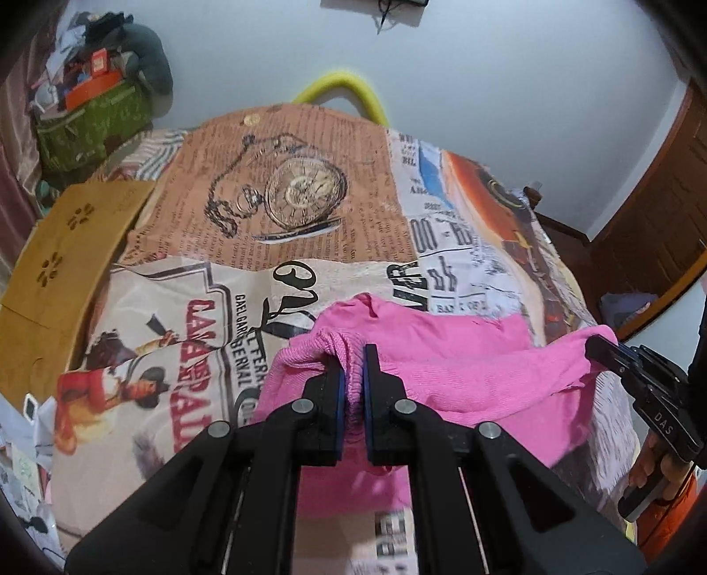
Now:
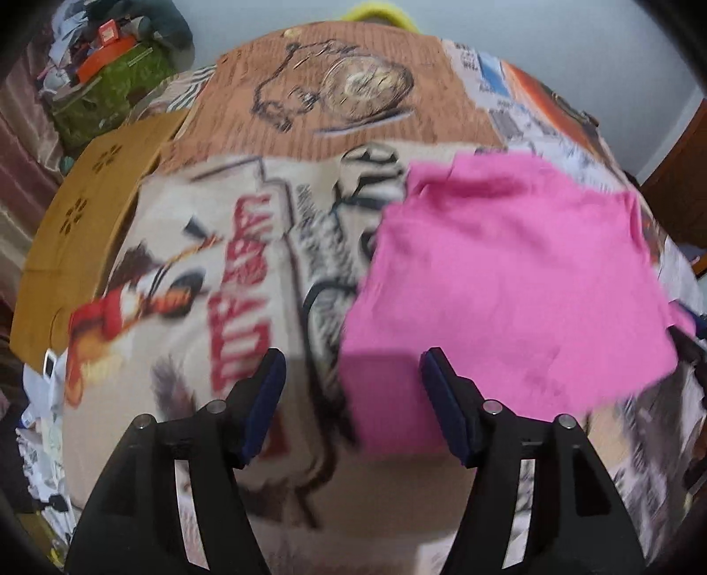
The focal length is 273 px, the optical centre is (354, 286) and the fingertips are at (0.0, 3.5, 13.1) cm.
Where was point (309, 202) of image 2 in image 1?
[244, 314]
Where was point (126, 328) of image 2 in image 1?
[110, 406]
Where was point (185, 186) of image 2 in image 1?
[148, 281]
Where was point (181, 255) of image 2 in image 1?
[146, 346]
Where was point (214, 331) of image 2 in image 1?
[175, 419]
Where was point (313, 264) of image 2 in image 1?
[240, 378]
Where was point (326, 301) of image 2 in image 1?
[248, 408]
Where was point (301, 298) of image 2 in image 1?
[231, 403]
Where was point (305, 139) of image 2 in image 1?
[247, 245]
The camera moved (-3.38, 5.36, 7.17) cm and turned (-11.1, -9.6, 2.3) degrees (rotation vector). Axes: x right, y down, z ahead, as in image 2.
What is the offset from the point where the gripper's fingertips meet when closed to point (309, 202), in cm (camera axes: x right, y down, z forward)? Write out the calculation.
In image 1: (244, 314)
Lens distortion: too large to triangulate
Depth: about 24.4 cm
Right of the camera: about -4.2 cm
Down from the camera: about -7.8 cm
Offset = (right, down, depth) - fingertips = (-4.2, -7.8, 24.4) - (0.0, 3.5, 13.1) = (-4.2, -11.3, 11.3) cm
Is that point where the fingertips would close? no
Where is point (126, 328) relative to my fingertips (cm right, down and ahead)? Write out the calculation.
In image 1: (110, 406)
Lens distortion: too large to triangulate
Depth: about 13.7 cm
Right of the camera: about -15.7 cm
Down from the camera: about 2.9 cm
Offset = (right, down, depth) - fingertips = (-15.7, 2.9, 13.7) - (0.0, 3.5, 13.1) = (-15.7, -0.6, 0.6) cm
Is that point where the fingertips would close? no
